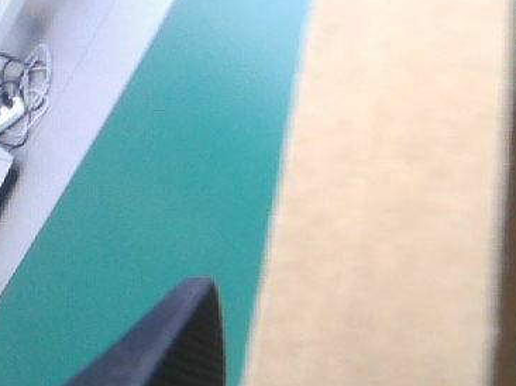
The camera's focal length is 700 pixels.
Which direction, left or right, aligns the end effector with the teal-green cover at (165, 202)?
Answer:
Left.
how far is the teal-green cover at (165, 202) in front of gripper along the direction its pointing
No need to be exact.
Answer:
0.36 m.
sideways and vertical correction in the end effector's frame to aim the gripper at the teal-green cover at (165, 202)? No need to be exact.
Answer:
0.14 m to the left, 0.15 m down.
